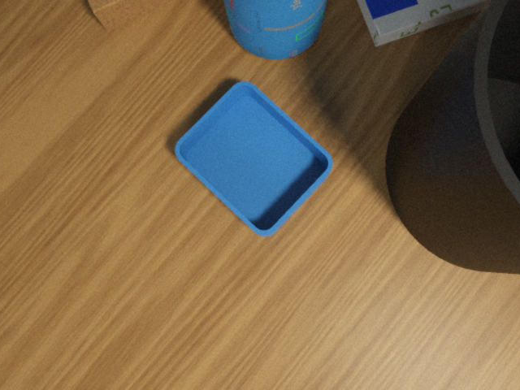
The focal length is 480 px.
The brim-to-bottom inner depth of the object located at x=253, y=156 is 17 mm.
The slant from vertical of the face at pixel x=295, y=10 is 0 deg.
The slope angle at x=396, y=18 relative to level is 0 deg.
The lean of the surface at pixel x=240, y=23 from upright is 0 deg.
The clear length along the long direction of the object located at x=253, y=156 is 62 mm.
